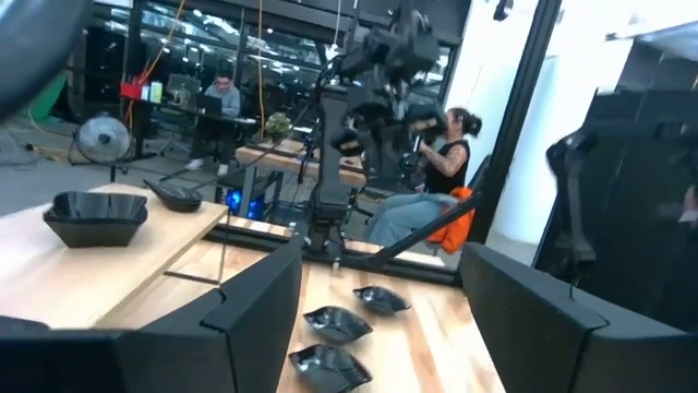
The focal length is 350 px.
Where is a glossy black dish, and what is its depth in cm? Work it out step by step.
Location: (335, 322)
Edge pixels: (313, 311), (359, 337)
Size in the image = √((359 - 313)² + (337 - 311)²) = 53 px
True size ≈ 8.6 cm
Distance from the camera = focal length · true size / size in the image = 350 · 8.6 / 53 = 56.8 cm
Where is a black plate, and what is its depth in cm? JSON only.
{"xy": [180, 198], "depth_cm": 52.6}
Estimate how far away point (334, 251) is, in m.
0.816
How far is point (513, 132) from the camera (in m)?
0.757
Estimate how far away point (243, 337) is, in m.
0.064
